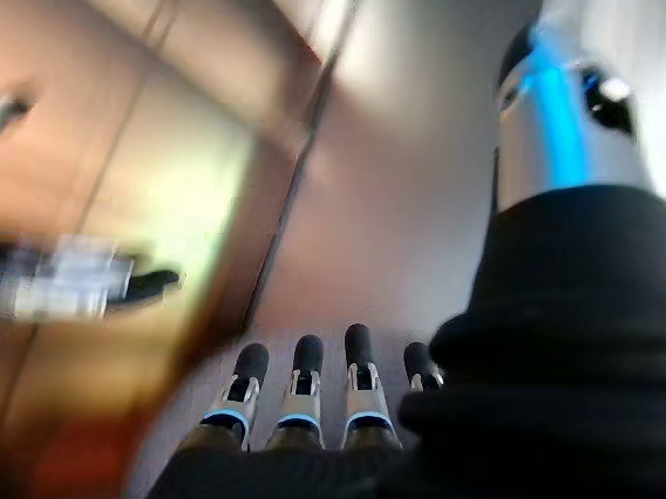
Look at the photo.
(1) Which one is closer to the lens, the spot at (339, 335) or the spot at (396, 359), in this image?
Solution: spot at (396, 359)
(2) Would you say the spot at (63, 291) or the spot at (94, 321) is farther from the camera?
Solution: spot at (94, 321)
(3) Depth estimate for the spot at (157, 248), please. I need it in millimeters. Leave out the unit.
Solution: 1065
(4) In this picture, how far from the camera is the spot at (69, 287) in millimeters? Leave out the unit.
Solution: 189
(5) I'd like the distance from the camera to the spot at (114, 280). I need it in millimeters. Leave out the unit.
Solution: 207
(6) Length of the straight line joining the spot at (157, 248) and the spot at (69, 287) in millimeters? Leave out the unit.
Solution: 954
